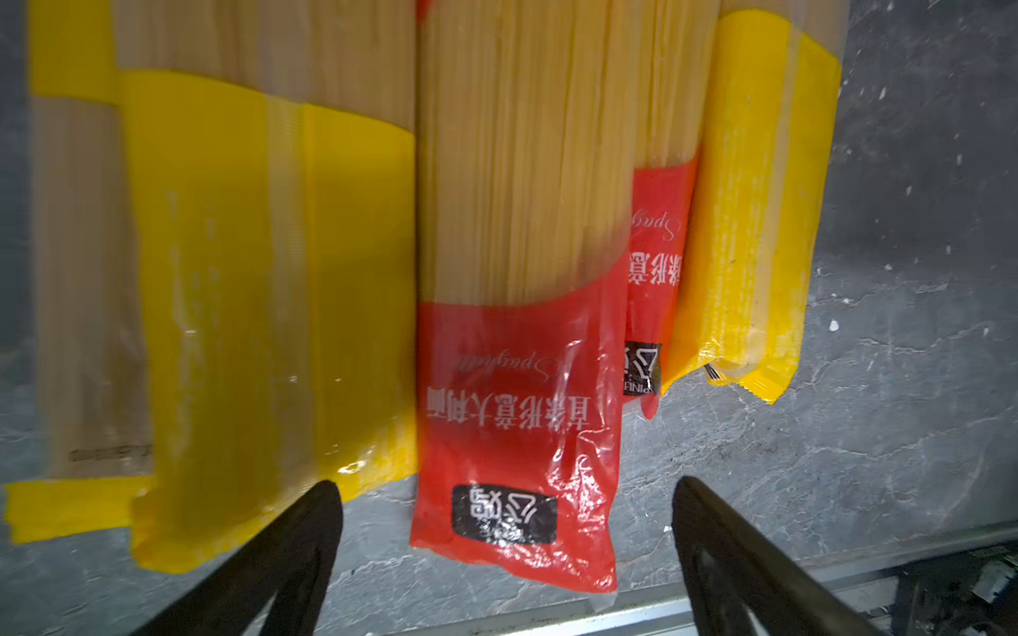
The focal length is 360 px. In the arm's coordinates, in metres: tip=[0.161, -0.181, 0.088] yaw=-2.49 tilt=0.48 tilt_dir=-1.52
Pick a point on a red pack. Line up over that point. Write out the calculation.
Red pack: at (663, 186)
Going straight down, the gripper lands at: (479, 442)
Offset right in the image ≈ 0.075 m
Offset up in the image ≈ 0.090 m
Image right, in the arm's axes = (cos(yaw), sin(yaw)) = (cos(-2.49), sin(-2.49)) = (-0.795, -0.606)
Image up, in the arm's axes = (-sin(yaw), cos(yaw)) = (0.606, -0.795)
Move = offset right × image right + offset up × image up = 0.075 × (-0.795, -0.606) + 0.090 × (0.606, -0.795) = (-0.005, -0.117) m
Target = tip + move = (0.161, -0.181) + (-0.005, -0.117) = (0.156, -0.298) m
Length of the move = √((-0.005)² + (-0.117)²) = 0.117 m
Lined up to begin with (within 0.02 m)? 0.117 ≥ 0.02, so no
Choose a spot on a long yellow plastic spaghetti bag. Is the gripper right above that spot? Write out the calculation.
Long yellow plastic spaghetti bag: at (775, 73)
Going straight down, the gripper lands at: (479, 442)
Offset right in the image ≈ 0.131 m
Offset up in the image ≈ 0.138 m
Image right, in the arm's axes = (cos(yaw), sin(yaw)) = (cos(-2.49), sin(-2.49)) = (-0.795, -0.606)
Image up, in the arm's axes = (-sin(yaw), cos(yaw)) = (0.606, -0.795)
Move = offset right × image right + offset up × image up = 0.131 × (-0.795, -0.606) + 0.138 × (0.606, -0.795) = (-0.021, -0.189) m
Target = tip + move = (0.161, -0.181) + (-0.021, -0.189) = (0.140, -0.370) m
Length of the move = √((-0.021)² + (-0.189)²) = 0.190 m
Lined up (within 0.02 m)? 0.190 ≥ 0.02, so no
